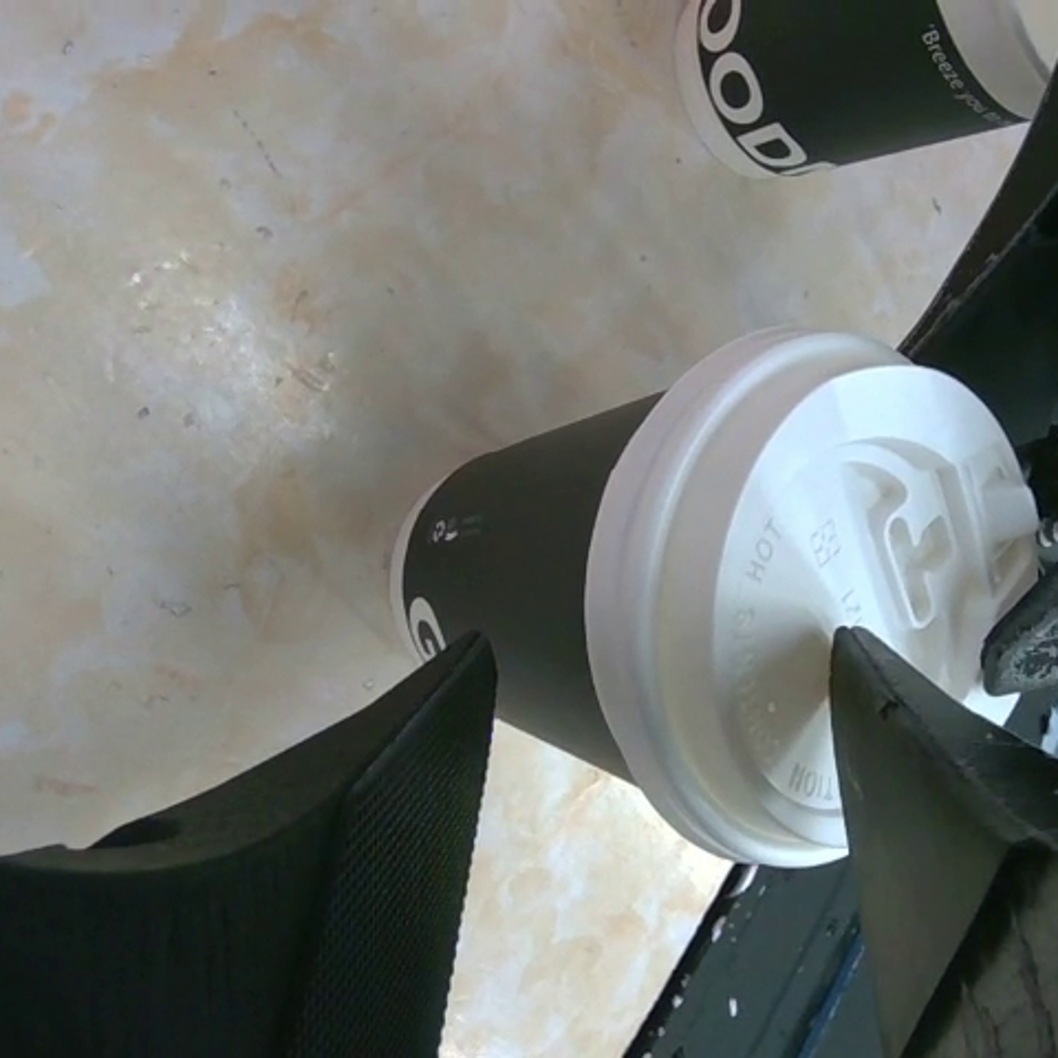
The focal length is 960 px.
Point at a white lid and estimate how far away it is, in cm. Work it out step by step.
Pixel: (818, 505)
Edges: (749, 861), (859, 339)
Span in pixels = √((859 - 749)² + (861 - 339)²) = 533 px
Actual span ≈ 8.2 cm
Depth = focal length · actual span / span in pixels = 960 · 8.2 / 533 = 14.8 cm
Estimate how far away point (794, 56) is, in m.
0.254
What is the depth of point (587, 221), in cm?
26.7
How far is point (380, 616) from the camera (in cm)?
22.5
